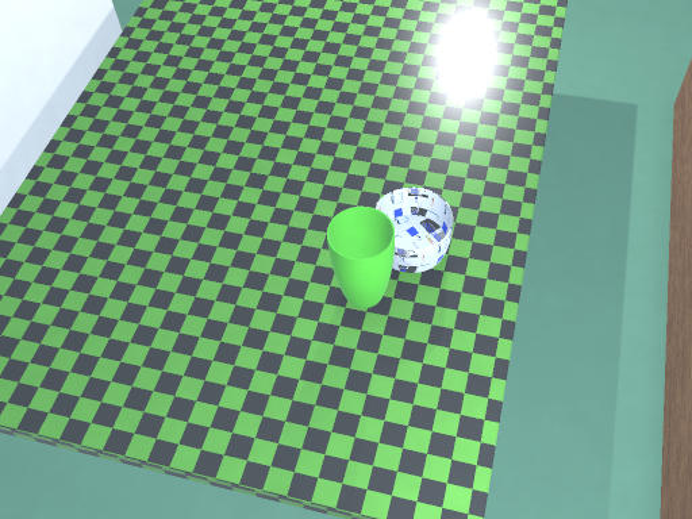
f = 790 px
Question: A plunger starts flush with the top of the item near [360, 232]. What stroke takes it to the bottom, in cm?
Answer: approximately 13.0 centimeters

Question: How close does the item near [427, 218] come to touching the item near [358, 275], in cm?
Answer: approximately 1.1 centimeters

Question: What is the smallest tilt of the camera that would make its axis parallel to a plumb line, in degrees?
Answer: approximately 36 degrees

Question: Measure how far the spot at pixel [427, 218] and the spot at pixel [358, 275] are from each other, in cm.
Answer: approximately 21.6 centimeters

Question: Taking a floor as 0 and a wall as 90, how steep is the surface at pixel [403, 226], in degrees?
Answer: approximately 0 degrees

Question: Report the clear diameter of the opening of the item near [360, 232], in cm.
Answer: approximately 8.2 centimeters

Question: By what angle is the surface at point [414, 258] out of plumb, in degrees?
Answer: approximately 3 degrees

